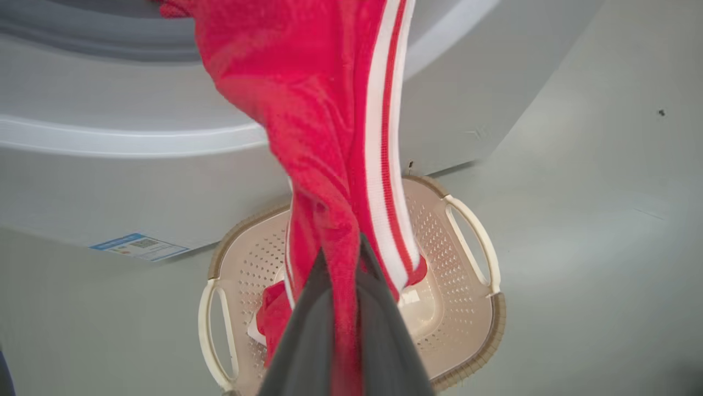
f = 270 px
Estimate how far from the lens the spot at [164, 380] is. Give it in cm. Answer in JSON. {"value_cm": 35.0}
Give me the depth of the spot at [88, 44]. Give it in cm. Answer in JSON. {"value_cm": 15.1}
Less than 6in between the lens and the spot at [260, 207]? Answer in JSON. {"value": false}
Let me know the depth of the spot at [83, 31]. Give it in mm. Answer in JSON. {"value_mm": 144}
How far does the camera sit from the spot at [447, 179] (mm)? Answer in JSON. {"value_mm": 493}
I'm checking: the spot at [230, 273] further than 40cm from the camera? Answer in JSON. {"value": false}
